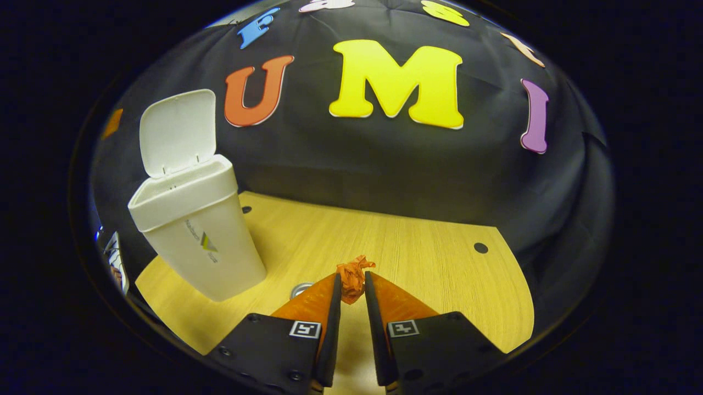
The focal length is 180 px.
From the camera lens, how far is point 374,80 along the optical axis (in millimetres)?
351

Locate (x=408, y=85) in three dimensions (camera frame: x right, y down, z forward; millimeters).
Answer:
(139, -343, 337)

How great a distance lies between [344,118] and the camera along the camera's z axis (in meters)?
0.427

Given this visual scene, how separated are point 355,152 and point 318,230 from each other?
28.2 centimetres

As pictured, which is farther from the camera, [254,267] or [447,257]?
[447,257]

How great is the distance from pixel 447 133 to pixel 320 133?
35.4cm

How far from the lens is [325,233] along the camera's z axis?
0.507 meters

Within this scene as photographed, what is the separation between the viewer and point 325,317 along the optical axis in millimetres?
75

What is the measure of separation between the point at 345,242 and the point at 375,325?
413 mm

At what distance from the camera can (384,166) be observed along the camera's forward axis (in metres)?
0.484

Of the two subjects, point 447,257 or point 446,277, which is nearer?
point 446,277

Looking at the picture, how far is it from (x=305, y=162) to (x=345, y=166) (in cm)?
13.2

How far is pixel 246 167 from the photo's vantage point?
58.6 centimetres

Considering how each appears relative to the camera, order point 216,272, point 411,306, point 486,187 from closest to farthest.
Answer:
point 411,306 < point 216,272 < point 486,187

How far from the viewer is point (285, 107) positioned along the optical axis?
431 millimetres

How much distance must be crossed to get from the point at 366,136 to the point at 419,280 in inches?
17.27

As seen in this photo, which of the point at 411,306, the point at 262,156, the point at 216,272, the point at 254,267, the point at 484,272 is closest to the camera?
the point at 411,306

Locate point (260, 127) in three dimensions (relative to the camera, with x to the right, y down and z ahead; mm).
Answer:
(-314, -288, 474)

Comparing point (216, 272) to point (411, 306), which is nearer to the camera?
point (411, 306)

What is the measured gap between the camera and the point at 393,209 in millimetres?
580

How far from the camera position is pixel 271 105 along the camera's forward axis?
431 millimetres

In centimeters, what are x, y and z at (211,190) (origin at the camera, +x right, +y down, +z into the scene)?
(-20.8, -2.1, 19.2)

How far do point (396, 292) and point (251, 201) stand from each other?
71.1 centimetres
